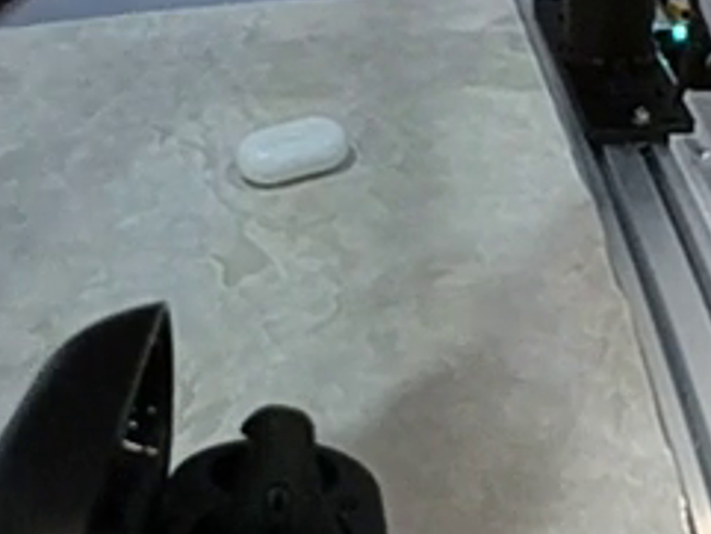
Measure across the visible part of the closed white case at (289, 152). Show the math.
Physical size ≈ 7.0 cm
Edge pixels: (234, 168), (350, 136)
Apparent size = √((350 − 234)² + (168 − 136)²) = 120 px
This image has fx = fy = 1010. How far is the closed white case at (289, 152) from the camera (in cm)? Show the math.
Distance = focal length × physical size / apparent size = 1010 × 7.0 / 120 = 58.9 cm
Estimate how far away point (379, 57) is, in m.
0.69
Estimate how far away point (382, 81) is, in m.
0.67
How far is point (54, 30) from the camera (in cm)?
79.7
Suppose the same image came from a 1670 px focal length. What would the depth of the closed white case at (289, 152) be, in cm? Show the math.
Distance = focal length × physical size / apparent size = 1670 × 7.0 / 120 = 97.4 cm
